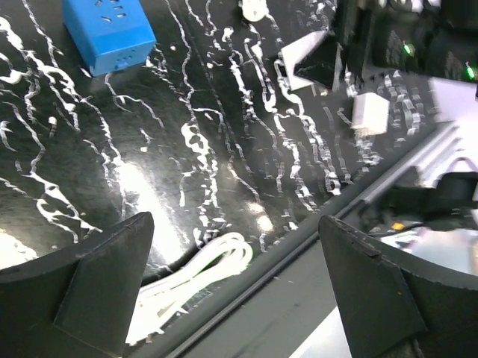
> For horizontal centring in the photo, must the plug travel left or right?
right
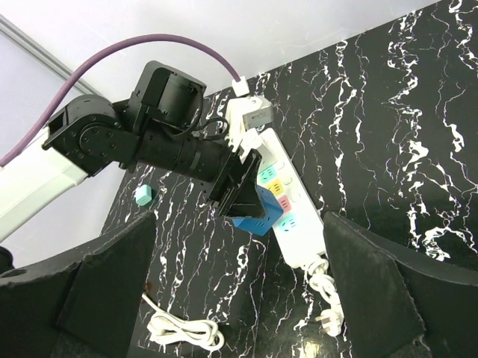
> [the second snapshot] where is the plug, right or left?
right
